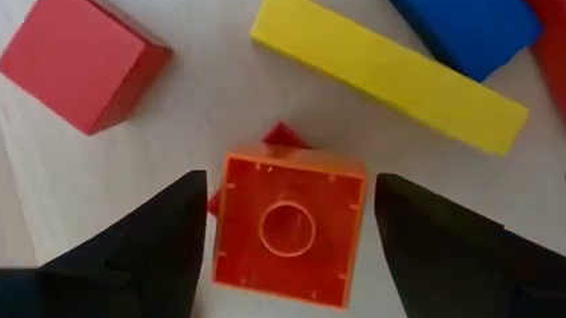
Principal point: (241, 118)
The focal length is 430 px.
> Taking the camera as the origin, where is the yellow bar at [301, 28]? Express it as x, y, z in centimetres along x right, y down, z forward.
[1.5, -2.3, 11.2]
